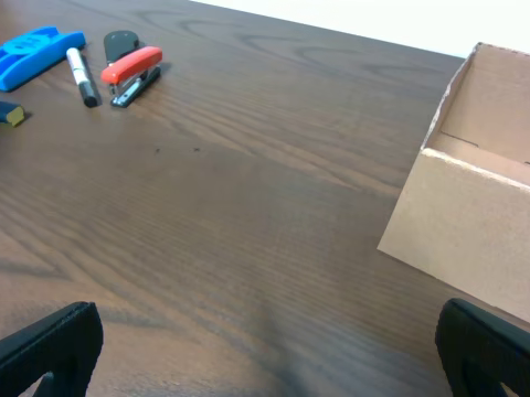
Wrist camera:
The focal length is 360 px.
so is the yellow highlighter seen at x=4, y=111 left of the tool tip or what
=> yes
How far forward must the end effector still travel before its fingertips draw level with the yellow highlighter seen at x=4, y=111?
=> approximately 28.9 centimeters
